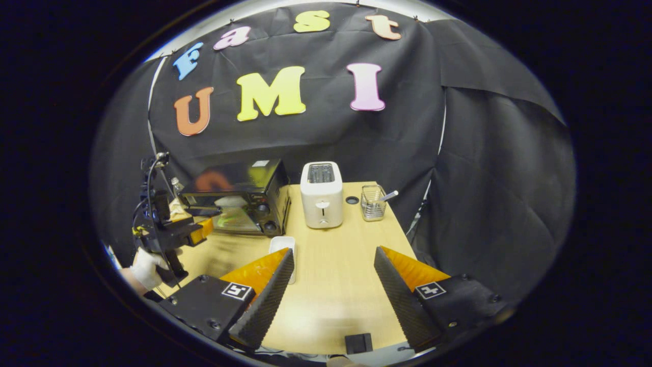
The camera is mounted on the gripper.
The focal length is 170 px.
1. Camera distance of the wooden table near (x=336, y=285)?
Close to 0.32 m.
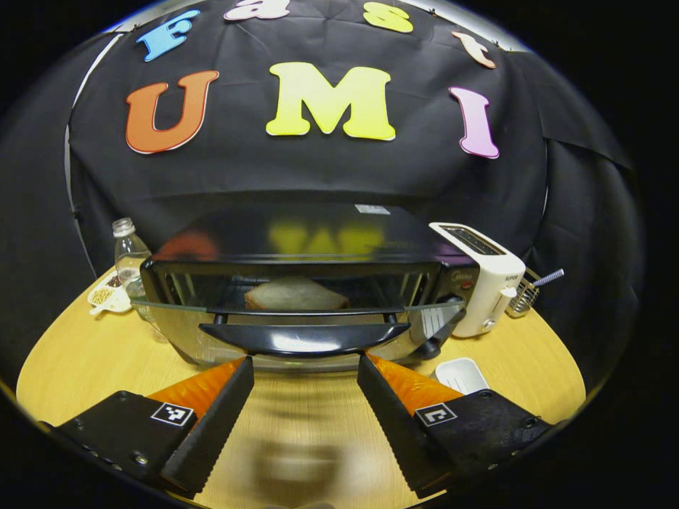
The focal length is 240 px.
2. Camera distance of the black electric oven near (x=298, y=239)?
Close to 0.22 m.
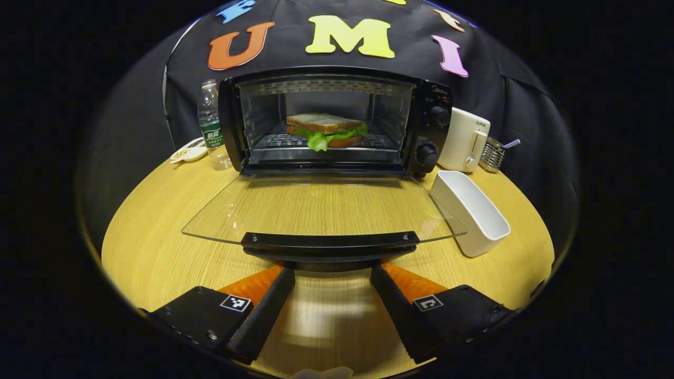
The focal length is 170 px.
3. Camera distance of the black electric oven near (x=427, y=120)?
Close to 0.19 m.
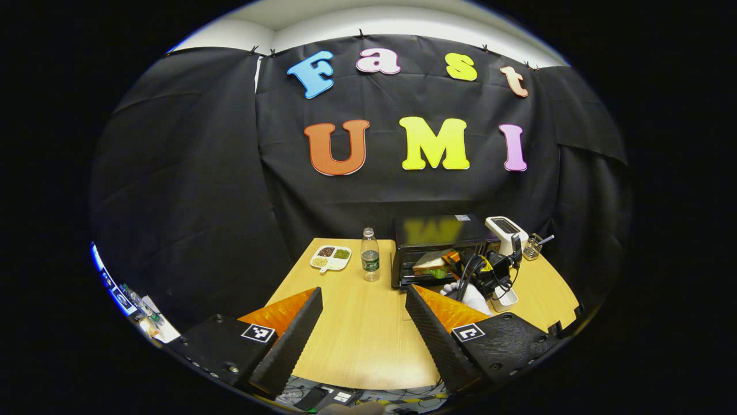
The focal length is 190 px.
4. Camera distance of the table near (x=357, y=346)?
Close to 0.34 m.
